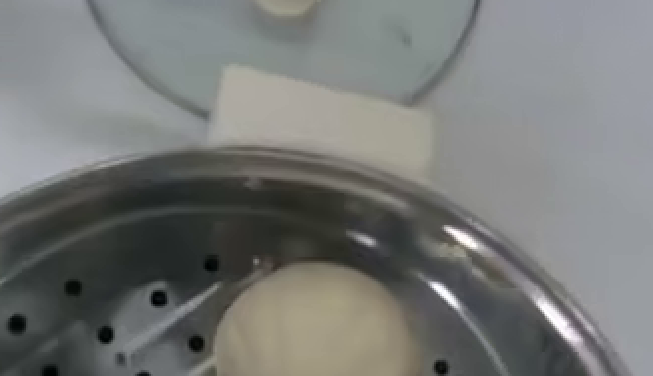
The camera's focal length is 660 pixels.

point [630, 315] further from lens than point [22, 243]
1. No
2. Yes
2.
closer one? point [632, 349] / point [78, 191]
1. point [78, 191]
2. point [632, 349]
1.
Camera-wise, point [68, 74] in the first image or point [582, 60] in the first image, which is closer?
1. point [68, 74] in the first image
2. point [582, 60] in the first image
1.
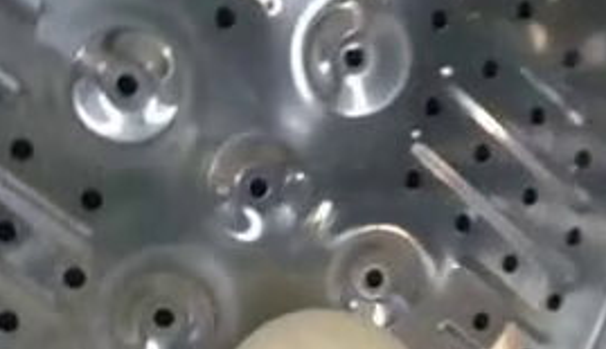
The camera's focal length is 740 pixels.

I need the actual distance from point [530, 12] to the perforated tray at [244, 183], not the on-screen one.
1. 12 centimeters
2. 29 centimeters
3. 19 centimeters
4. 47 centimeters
1.
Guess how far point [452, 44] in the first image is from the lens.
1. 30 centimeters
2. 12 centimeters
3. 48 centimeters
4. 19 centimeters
3.
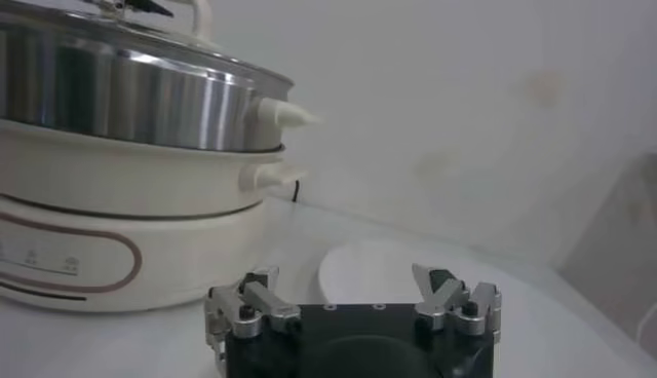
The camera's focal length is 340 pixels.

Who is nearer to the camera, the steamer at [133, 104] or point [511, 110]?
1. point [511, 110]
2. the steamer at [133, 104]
2.
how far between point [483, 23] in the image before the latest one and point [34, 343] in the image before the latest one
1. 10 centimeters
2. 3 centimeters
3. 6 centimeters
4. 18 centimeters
4.
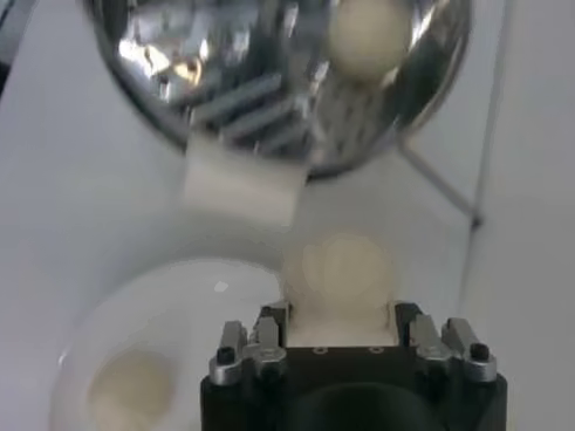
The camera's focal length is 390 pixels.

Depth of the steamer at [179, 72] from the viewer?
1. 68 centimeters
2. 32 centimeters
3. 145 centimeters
2.
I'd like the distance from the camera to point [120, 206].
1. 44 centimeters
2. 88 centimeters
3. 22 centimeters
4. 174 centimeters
1.
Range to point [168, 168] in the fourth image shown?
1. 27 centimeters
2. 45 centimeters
2.
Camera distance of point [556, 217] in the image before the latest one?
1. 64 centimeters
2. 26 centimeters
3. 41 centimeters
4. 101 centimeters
1.
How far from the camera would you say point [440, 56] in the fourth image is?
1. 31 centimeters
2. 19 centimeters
1.
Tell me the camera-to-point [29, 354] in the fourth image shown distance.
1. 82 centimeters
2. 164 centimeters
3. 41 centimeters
3.
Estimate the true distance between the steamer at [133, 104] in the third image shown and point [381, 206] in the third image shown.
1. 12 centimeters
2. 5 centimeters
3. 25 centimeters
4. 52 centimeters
4.
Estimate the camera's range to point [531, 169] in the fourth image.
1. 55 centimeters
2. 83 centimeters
1.
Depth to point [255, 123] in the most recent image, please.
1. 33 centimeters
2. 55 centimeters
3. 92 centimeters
1.
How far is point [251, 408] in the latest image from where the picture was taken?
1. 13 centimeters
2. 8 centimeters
1.
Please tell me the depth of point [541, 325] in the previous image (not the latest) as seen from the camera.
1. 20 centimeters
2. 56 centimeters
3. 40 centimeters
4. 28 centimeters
3.
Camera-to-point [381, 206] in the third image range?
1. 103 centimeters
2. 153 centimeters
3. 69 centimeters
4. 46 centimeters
3.
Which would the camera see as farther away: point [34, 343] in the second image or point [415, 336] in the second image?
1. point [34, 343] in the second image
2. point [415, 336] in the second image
2.
